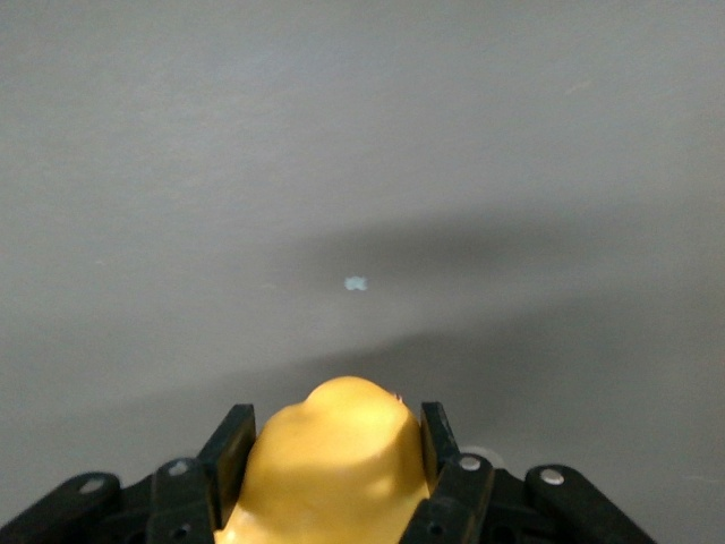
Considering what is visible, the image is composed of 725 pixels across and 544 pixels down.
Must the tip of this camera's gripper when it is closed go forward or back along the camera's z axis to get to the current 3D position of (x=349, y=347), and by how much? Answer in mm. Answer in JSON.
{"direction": "forward", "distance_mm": 68}

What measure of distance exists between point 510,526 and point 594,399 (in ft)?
0.56

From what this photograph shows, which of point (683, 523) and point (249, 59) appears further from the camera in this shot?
point (683, 523)

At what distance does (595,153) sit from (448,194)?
76mm

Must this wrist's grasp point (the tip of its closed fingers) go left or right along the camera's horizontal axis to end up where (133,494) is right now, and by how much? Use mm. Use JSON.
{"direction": "left", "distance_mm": 49}

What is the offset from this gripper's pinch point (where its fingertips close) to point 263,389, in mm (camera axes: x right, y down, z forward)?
(-45, -2, 71)

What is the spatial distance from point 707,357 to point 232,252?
263 mm

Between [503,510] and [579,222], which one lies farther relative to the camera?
[579,222]

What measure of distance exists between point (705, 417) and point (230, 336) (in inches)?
10.62

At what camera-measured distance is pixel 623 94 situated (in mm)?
211

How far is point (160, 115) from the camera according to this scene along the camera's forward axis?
0.675ft

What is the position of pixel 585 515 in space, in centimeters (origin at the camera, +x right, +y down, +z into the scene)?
(4.6, 5.0, 9.2)

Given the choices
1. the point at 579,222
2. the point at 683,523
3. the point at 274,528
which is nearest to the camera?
the point at 274,528

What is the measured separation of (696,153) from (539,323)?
0.11 m

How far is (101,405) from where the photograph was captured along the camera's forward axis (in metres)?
0.23

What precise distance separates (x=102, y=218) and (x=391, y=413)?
170 millimetres

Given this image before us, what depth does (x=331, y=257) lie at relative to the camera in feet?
0.73

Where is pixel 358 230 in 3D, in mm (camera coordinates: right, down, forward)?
(-4, -23, 220)

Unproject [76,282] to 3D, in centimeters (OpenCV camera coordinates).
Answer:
(-14.7, 0.3, 22.0)

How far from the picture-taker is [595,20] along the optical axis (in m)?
0.20

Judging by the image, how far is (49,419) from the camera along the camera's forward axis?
23.4 centimetres

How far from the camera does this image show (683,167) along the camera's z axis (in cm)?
21.9

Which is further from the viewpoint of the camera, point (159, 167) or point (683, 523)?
point (683, 523)

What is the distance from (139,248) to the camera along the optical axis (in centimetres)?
21.8

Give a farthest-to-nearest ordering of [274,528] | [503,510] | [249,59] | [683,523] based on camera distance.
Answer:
[683,523], [249,59], [274,528], [503,510]

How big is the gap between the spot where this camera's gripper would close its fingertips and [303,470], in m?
0.03

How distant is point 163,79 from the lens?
203 millimetres
